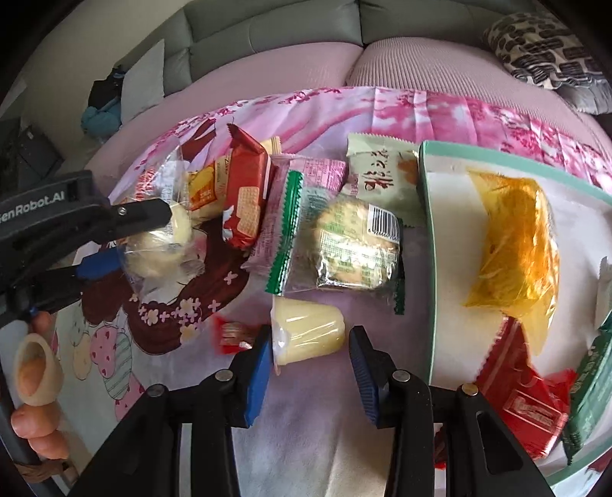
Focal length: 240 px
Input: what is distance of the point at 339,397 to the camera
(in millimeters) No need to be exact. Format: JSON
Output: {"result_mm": 114}
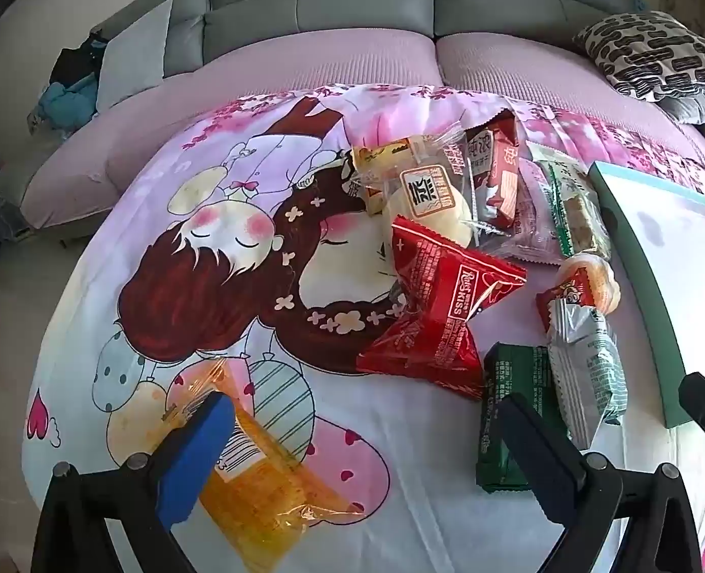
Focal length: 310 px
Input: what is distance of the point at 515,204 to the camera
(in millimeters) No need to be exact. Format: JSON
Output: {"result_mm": 176}
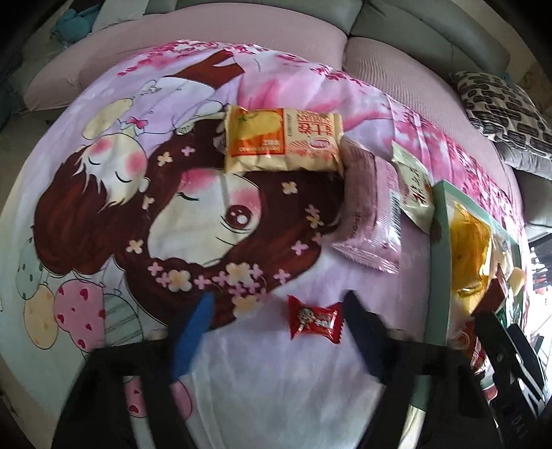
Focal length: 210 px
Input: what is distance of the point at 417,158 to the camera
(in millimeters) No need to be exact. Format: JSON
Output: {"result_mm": 205}
